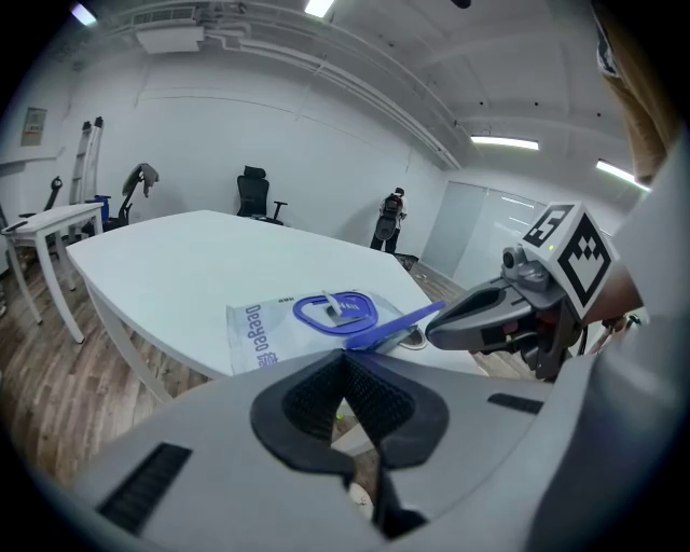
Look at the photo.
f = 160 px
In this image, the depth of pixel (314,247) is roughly 0.51 metres.
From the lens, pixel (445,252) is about 3.80 metres away.
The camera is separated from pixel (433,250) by 4.12 metres.
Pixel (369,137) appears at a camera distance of 2.48 metres.
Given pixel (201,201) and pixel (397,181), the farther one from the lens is pixel (397,181).
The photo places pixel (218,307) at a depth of 0.17 metres.
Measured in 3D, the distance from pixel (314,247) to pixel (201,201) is 2.54 metres.
